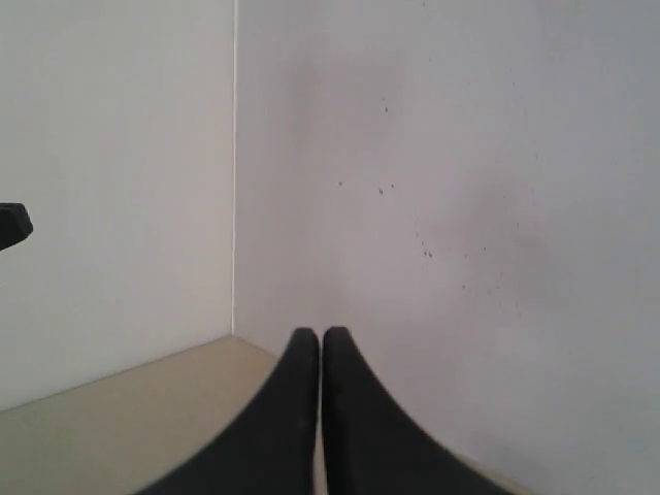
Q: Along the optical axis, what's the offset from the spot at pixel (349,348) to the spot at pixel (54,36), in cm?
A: approx. 62.6 centimetres
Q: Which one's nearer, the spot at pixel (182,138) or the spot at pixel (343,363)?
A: the spot at pixel (343,363)
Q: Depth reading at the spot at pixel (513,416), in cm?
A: approx. 66.3 centimetres
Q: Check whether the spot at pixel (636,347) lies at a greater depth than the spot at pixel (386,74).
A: nope
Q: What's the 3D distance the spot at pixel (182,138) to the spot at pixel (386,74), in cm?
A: approx. 39.2 centimetres
